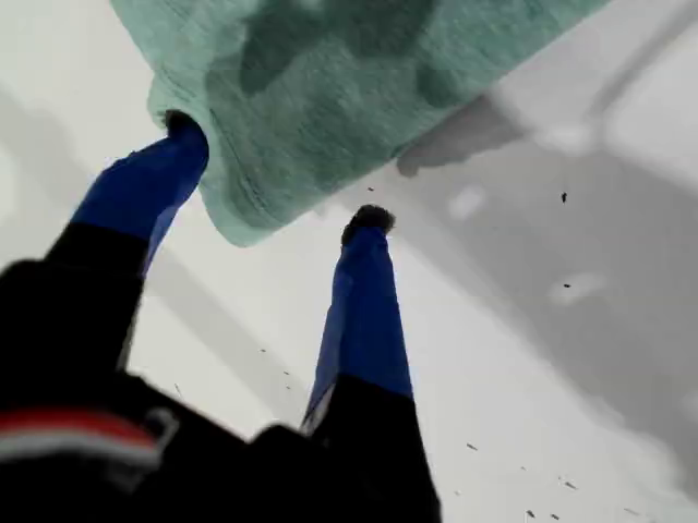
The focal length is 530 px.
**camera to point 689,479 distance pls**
Around 18.9 centimetres.

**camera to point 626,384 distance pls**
Around 17.3 centimetres.

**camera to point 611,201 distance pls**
Around 13.8 centimetres.

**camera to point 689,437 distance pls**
Around 17.7 centimetres.

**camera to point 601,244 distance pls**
Around 14.6 centimetres.

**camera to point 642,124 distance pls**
Around 12.6 centimetres.

